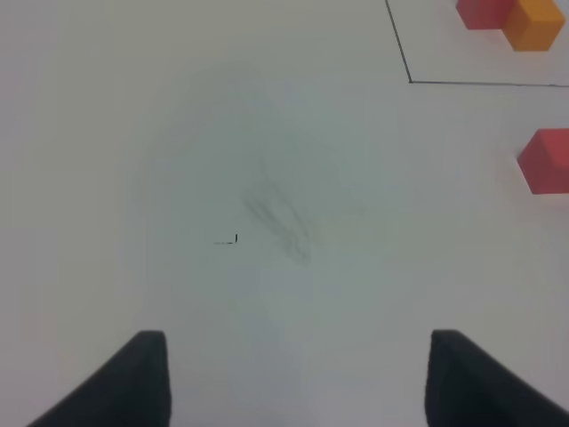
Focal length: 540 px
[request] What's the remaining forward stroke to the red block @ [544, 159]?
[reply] approx. 341 millimeters
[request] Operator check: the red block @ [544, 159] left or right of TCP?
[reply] right
